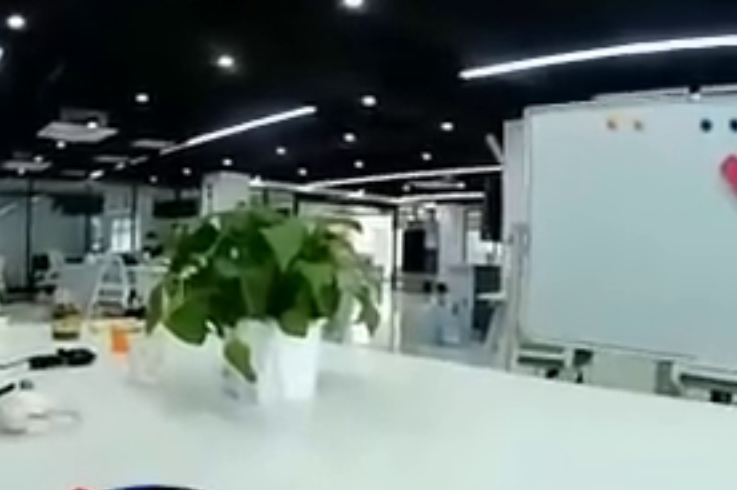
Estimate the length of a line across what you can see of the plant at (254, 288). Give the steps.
Physical size ≈ 29.7 cm
Opposite edges: (166, 326), (352, 247)
Size in the image = √((352 − 166)² + (326 − 247)²) = 202 px
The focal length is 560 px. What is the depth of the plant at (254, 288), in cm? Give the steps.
Depth = focal length × physical size / size in the image = 560 × 29.7 / 202 = 82.3 cm
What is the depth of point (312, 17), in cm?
365.2
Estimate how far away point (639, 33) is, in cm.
327.3
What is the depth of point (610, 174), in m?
1.185
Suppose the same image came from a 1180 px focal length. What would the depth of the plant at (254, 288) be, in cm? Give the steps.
Depth = focal length × physical size / size in the image = 1180 × 29.7 / 202 = 173.5 cm
